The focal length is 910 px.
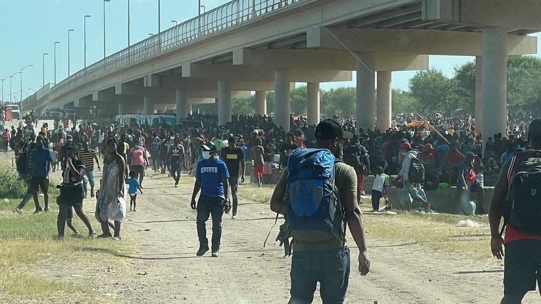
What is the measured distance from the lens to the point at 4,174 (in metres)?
26.3

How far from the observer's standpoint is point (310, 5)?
37844mm

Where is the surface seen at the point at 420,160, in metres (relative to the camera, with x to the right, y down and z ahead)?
(3.55, 0.20, 21.59)

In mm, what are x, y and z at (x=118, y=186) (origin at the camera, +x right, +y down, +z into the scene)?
(-2187, 496, 13148)

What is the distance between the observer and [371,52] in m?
40.6

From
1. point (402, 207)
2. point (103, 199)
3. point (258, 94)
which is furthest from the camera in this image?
point (258, 94)

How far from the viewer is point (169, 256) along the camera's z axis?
41.4ft

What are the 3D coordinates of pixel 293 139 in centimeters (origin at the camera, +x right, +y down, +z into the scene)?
(61, -32, 2422)

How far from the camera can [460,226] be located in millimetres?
16531

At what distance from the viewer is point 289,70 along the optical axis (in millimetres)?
50125

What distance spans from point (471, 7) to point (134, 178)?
15.2 meters

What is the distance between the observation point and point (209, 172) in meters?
12.3

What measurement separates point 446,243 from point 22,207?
9528 millimetres

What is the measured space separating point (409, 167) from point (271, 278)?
28.4 ft

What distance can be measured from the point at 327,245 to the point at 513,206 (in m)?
1.22

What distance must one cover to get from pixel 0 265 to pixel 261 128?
34449 mm

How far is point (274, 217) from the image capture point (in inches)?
741

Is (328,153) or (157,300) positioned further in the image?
(157,300)

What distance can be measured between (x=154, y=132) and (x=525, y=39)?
19.0m

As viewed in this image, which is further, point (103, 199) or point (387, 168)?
point (387, 168)

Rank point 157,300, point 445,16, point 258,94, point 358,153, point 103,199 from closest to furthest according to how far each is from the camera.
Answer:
point 157,300, point 103,199, point 358,153, point 445,16, point 258,94

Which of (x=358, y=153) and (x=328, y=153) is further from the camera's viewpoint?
(x=358, y=153)

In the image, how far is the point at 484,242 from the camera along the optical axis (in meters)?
13.6
